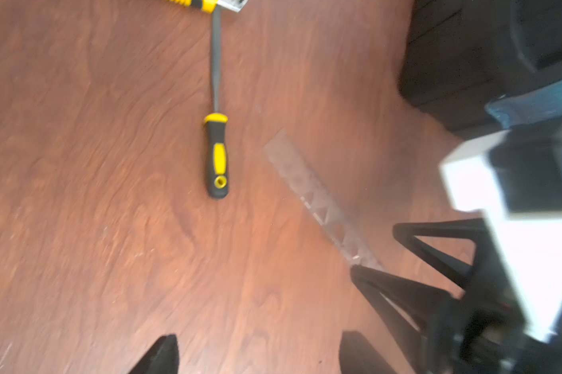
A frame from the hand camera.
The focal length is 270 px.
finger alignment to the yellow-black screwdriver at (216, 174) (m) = 0.035 left, 0.005 up
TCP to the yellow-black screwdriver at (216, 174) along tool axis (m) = 0.121
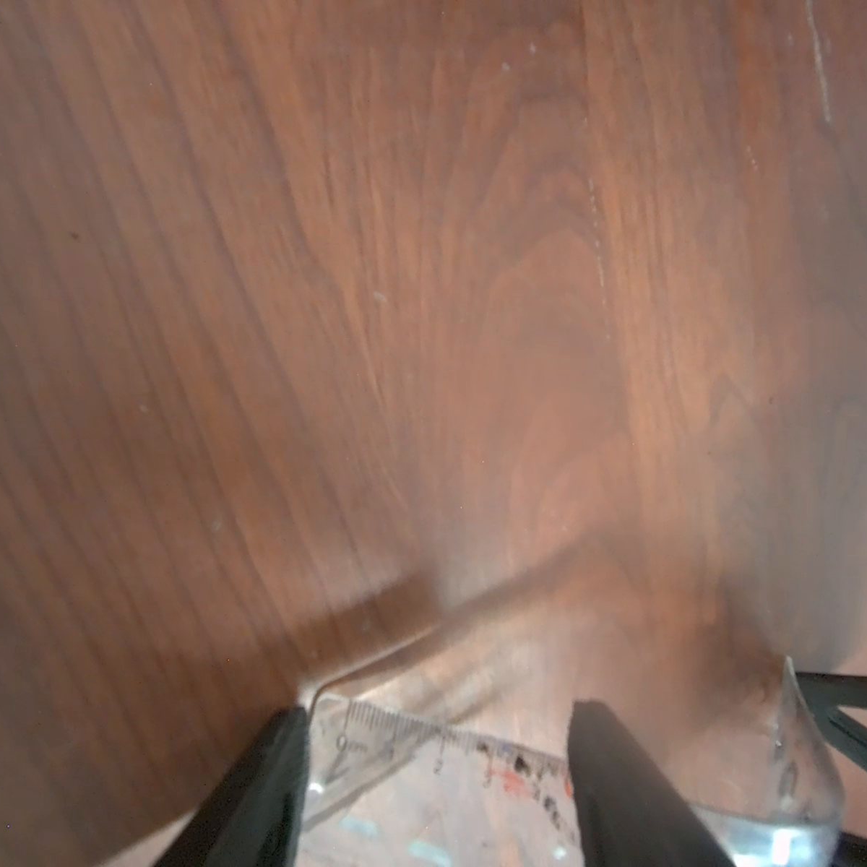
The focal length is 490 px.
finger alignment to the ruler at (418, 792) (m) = 0.006 left, 0.029 down
